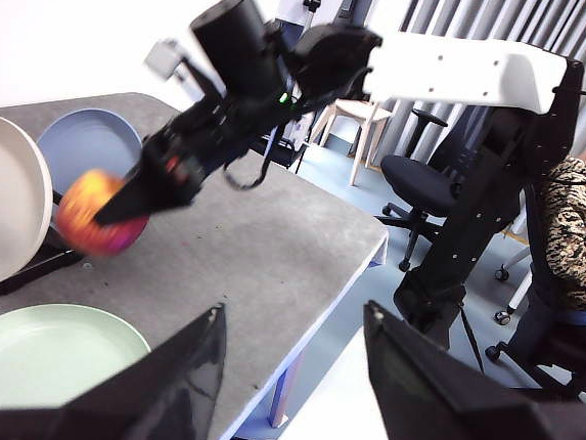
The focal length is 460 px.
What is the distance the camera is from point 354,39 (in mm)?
411

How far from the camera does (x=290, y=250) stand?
2.819ft

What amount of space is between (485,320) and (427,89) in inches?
84.18

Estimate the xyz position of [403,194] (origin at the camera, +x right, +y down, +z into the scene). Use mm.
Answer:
(576, -131, 2418)

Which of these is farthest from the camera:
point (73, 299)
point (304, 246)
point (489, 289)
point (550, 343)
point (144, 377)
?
point (489, 289)

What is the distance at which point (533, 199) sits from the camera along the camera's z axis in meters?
1.569

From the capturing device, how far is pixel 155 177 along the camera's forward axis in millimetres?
397

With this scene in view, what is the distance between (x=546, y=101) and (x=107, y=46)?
3.345 feet

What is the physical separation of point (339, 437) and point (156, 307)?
289mm

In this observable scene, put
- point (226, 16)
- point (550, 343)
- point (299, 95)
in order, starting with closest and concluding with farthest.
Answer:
point (226, 16), point (299, 95), point (550, 343)

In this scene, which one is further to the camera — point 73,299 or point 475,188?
point 73,299

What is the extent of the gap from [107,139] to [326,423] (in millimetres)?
494

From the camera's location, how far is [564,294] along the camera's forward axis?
153.7 centimetres

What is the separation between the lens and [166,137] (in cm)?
40.1

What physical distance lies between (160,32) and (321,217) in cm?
70.1

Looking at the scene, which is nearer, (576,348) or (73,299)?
(73,299)

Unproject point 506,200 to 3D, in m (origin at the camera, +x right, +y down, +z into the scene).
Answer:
(0.250, -0.023, 0.543)

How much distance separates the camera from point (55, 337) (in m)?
0.537

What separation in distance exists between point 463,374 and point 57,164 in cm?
71.8

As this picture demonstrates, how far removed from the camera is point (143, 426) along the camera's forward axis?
7.7 centimetres

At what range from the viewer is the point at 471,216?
550 millimetres

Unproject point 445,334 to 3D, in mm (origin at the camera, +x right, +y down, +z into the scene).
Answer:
(195, 146, 593)

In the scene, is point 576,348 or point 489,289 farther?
point 489,289
